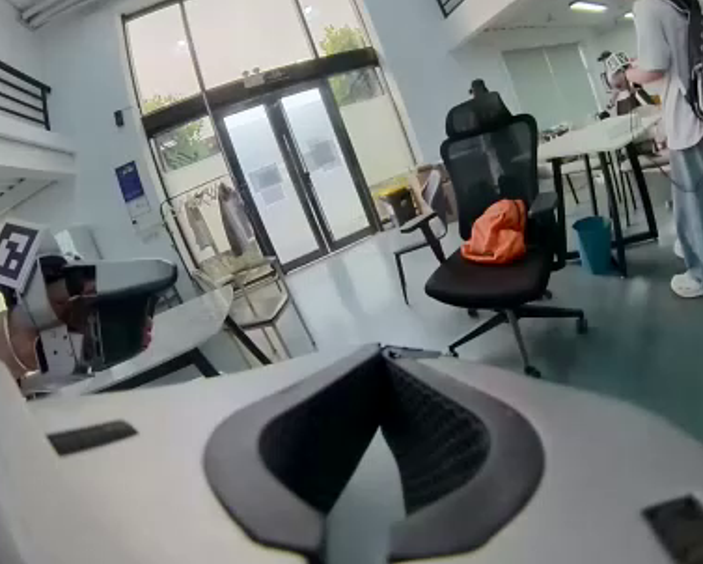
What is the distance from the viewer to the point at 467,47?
3167 millimetres

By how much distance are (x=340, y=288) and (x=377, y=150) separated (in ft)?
7.163

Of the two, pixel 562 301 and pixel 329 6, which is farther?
pixel 329 6

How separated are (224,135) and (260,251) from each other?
1.584m

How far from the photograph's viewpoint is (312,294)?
9.368ft

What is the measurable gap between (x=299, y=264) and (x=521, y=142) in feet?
10.654

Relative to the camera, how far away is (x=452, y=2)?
2.614 m

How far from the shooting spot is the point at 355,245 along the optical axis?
3.881 meters

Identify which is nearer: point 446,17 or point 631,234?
point 631,234

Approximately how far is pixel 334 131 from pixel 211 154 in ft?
5.519

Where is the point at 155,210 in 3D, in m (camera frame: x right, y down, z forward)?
(-2.402, -0.738, 3.028)

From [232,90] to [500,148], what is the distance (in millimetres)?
3503

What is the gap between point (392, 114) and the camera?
3.583 meters

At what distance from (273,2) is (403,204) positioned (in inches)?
139.53

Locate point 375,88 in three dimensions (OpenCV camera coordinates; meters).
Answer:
(0.310, -2.777, 3.414)

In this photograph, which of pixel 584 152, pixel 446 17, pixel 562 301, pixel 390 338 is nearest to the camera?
pixel 584 152

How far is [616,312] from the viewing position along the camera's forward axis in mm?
992

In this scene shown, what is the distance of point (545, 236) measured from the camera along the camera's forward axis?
1016mm

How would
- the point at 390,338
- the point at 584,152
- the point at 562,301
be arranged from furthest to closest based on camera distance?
the point at 390,338 > the point at 562,301 > the point at 584,152

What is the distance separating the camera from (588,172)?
1.312 m

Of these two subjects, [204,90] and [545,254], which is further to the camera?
[204,90]

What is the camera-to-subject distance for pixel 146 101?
2.782 meters

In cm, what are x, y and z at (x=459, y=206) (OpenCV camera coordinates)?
(54.3, -36.2, 130.0)
